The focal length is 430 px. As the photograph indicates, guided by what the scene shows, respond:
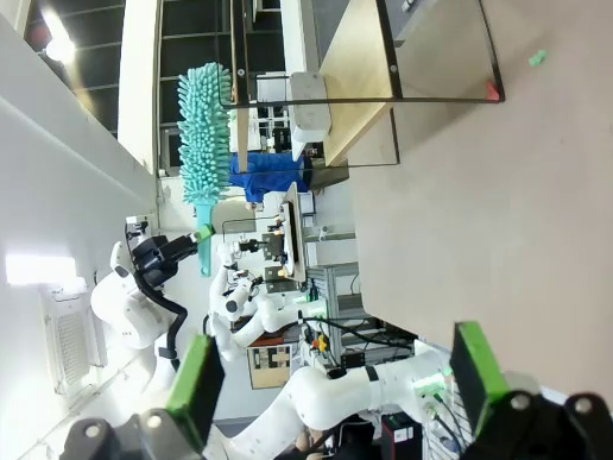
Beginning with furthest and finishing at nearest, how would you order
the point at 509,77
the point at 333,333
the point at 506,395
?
the point at 333,333
the point at 509,77
the point at 506,395

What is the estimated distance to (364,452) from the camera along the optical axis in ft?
7.950

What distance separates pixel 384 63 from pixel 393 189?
0.476m

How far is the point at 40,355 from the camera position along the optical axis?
229.4 centimetres

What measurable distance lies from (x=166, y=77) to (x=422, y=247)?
575.5cm

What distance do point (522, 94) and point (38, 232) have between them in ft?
9.598

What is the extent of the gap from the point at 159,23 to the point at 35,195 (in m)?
3.961

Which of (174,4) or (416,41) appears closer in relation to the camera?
(416,41)

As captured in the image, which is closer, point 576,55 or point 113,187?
point 576,55

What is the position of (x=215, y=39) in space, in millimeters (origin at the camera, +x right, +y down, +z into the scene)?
(-1324, -2737, 5651)

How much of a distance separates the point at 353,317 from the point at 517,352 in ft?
6.586

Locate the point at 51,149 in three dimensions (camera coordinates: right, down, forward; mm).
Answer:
(-1894, -586, 2737)

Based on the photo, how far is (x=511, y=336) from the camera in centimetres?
52.7

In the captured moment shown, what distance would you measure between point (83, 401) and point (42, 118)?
2.109 m

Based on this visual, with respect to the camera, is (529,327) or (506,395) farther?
(529,327)

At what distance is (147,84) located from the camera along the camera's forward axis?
539.9 cm

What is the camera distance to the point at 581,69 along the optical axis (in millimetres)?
349

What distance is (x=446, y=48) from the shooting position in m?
0.621

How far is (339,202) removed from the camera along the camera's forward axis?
3.556 metres

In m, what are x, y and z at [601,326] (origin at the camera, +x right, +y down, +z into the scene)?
(0.302, 0.101, 0.356)

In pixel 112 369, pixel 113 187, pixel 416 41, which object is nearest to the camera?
pixel 416 41

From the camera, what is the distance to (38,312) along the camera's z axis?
2367 mm

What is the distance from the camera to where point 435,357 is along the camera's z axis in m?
1.066
